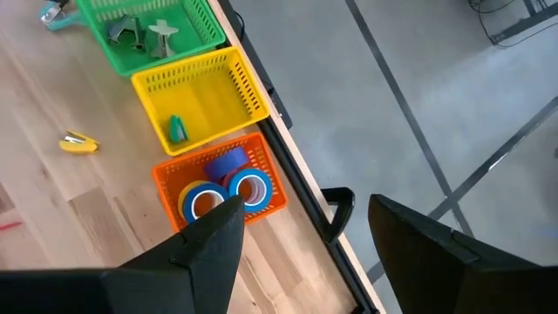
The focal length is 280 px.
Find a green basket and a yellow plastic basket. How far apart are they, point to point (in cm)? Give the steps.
Green basket: pixel (187, 14), depth ≈ 44.2 cm
Yellow plastic basket: pixel (200, 88), depth ≈ 43.3 cm
Offset in the image plane ≈ 12.2 cm
Depth offset = 44.2 − 43.3 = 0.9 cm
Straight-line distance = √(offset in the image plane² + depth offset²) = √(12.2² + 0.9²) = 12.2 cm
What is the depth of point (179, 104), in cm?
41.8
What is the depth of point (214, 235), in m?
0.072
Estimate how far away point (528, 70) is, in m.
2.484
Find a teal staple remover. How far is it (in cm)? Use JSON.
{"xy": [57, 17], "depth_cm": 36.4}
